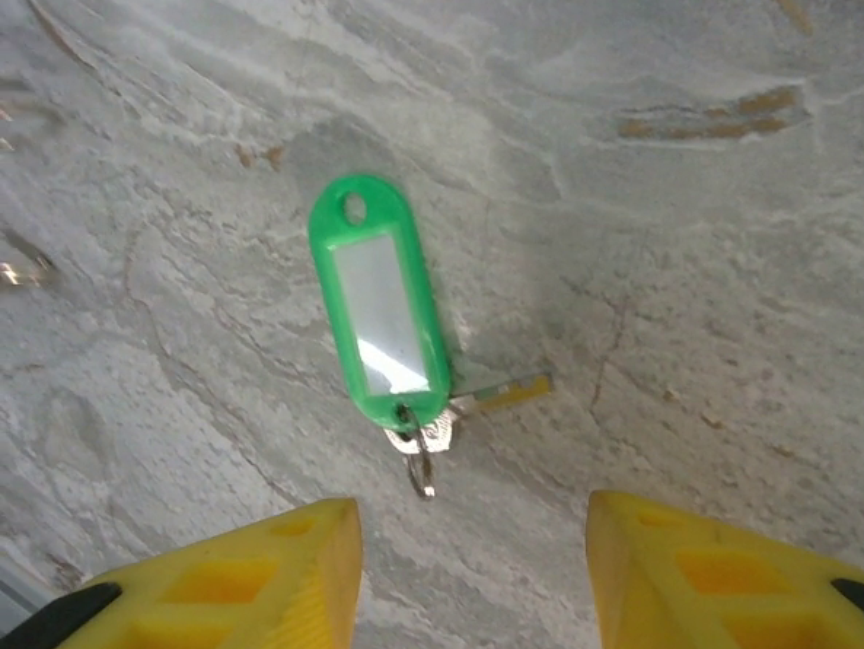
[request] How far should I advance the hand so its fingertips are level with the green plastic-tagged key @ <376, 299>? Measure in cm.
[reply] 2.9 centimeters
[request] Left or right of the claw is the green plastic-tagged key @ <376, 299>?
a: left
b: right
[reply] a
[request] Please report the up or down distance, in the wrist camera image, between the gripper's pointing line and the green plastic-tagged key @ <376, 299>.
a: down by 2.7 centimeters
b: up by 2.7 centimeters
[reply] b
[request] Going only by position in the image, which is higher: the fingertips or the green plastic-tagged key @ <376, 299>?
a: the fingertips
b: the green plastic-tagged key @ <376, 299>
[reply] b
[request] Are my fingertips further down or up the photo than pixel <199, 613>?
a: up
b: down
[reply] a
